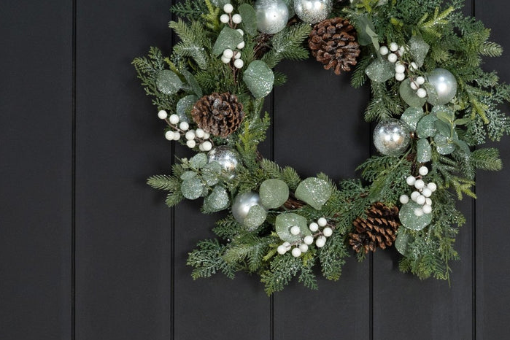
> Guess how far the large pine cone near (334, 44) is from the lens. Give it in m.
1.37
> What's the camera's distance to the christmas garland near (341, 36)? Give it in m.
1.37
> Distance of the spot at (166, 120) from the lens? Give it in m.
1.42
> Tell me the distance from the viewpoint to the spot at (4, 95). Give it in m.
1.43
